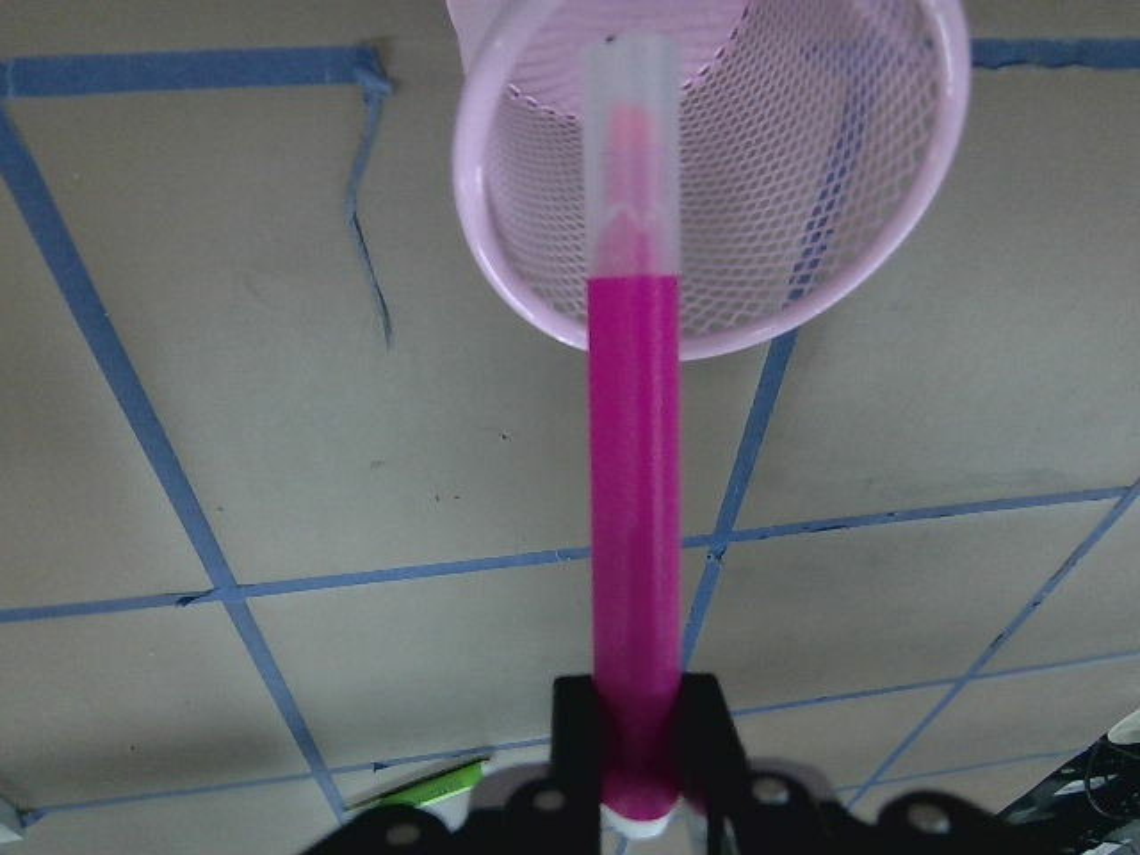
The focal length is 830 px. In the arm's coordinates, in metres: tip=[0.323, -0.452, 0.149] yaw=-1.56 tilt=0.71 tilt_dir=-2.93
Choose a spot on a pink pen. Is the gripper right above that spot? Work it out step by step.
Pink pen: at (631, 70)
Going straight down, the gripper lands at: (634, 725)
Gap right in the image ≈ 0.008 m
Gap up in the image ≈ 0.103 m
Image right, in the arm's axes = (cos(yaw), sin(yaw)) = (cos(-1.56), sin(-1.56)) = (0.011, -1.000)
Image up, in the arm's axes = (-sin(yaw), cos(yaw)) = (1.000, 0.011)
Move = gap right × image right + gap up × image up = 0.008 × (0.011, -1.000) + 0.103 × (1.000, 0.011) = (0.103, -0.007) m
Target = tip + move = (0.323, -0.452) + (0.103, -0.007) = (0.426, -0.459) m
Length of the move = √(0.103² + (-0.007)²) = 0.103 m
Lined up (within 0.02 m)? 0.103 ≥ 0.02, so no
